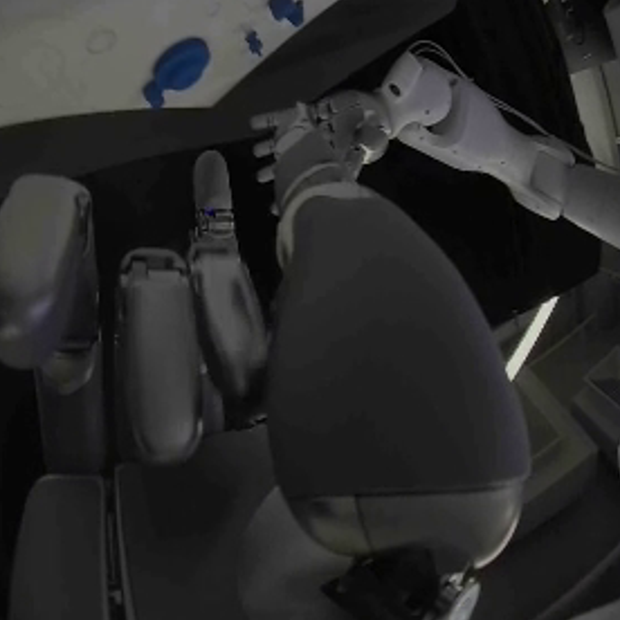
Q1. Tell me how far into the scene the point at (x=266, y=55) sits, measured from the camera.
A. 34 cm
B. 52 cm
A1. A

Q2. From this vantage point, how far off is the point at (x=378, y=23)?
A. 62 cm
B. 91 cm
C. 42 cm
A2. C

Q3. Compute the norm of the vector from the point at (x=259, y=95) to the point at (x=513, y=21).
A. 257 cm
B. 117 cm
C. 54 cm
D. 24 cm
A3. B

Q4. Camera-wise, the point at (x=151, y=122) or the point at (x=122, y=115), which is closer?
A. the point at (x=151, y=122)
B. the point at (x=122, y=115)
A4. B

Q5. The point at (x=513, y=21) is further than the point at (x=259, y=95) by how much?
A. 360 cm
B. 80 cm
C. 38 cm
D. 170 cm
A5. C

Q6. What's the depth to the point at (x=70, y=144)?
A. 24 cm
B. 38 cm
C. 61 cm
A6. A

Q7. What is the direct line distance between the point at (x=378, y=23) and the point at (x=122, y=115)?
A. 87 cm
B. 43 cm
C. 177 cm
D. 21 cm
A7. B

